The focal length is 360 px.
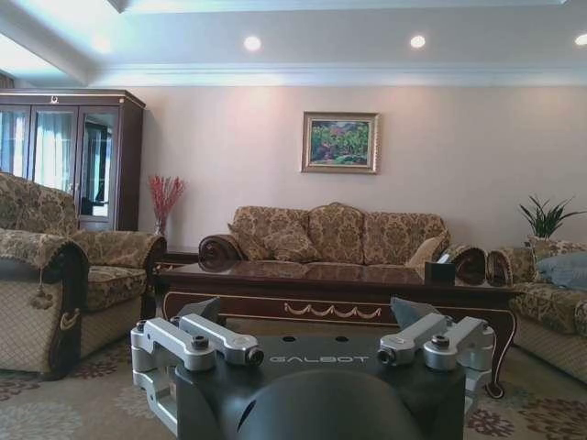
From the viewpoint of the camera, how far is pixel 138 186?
13.040 feet

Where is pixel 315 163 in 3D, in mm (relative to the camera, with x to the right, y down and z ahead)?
(278, -622, 3820)

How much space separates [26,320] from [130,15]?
268.8cm

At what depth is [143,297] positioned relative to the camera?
241.2 centimetres

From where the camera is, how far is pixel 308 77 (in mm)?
3847

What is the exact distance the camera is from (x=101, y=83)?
4.08 metres

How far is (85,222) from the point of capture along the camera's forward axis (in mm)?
3629

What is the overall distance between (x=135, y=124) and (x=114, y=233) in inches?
71.66

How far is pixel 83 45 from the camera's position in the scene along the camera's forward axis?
3.62 metres

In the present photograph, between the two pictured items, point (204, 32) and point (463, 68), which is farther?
point (463, 68)

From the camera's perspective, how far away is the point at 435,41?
329.9cm

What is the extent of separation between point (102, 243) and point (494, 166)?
12.014ft

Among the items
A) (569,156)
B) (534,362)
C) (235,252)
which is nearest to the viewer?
(534,362)

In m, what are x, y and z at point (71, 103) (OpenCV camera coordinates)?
(-2.213, -1.219, 3.644)

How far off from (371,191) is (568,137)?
2.03m

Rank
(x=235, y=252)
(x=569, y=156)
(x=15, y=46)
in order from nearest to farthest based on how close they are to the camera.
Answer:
(x=235, y=252) → (x=15, y=46) → (x=569, y=156)

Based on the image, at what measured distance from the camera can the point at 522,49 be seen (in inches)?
132.10

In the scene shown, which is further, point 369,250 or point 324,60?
point 324,60

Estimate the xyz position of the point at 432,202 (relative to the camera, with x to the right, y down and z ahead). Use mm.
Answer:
(1481, -208, 3700)

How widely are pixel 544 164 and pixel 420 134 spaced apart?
1.27m

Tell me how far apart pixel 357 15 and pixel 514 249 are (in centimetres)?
220.9

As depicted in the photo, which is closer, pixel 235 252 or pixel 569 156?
pixel 235 252

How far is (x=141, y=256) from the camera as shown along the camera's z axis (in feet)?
7.82
